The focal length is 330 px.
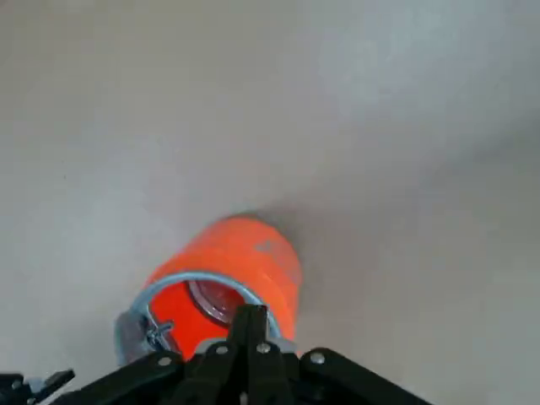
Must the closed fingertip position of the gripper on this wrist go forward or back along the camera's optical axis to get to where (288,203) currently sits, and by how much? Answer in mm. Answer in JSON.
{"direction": "forward", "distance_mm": 342}

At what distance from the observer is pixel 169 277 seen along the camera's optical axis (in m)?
0.313

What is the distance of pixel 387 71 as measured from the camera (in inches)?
17.72

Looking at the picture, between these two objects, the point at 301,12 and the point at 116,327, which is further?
the point at 301,12

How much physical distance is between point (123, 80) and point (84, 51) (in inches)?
2.93

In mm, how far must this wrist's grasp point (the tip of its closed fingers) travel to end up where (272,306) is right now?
170

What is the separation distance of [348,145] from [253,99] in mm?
153

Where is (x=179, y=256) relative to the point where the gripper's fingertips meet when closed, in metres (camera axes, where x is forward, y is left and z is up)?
(0.196, 0.090, -0.002)

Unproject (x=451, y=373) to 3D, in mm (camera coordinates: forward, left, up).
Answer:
(516, -288, -270)

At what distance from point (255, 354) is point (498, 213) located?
0.490 metres

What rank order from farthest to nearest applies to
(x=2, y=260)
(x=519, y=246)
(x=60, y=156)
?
(x=2, y=260)
(x=60, y=156)
(x=519, y=246)

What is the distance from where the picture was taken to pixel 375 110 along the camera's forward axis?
1.511 ft

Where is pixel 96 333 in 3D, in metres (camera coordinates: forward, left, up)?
(0.582, 0.313, -0.233)

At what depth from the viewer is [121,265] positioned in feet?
1.807

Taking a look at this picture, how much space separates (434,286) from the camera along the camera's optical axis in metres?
0.494

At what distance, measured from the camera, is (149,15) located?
47.4 centimetres

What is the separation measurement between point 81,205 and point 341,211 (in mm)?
424

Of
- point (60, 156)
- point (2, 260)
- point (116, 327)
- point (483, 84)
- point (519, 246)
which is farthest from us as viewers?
point (2, 260)

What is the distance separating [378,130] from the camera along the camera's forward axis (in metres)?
0.464

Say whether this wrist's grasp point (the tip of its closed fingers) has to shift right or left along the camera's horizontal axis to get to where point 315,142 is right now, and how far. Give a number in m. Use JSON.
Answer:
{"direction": "right", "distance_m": 0.073}

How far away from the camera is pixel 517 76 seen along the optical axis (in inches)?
17.00

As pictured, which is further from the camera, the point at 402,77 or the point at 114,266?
the point at 114,266

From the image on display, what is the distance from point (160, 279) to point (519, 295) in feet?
1.669

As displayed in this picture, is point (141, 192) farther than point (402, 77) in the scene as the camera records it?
Yes

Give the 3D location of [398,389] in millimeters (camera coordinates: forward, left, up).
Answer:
(86, -34, -50)

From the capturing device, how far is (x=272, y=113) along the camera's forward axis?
0.478m

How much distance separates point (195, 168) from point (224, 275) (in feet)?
0.792
